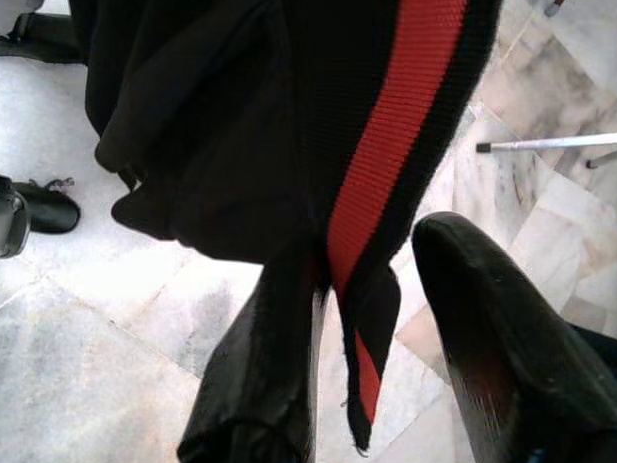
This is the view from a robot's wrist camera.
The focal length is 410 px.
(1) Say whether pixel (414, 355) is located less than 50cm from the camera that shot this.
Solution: no
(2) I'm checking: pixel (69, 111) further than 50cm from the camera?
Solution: yes
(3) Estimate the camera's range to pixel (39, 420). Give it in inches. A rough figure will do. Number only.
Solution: 26
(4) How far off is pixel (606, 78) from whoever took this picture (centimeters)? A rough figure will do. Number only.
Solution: 118
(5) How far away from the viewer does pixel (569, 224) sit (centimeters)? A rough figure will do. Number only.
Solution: 116
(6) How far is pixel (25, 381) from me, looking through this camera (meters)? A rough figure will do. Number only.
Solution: 0.64
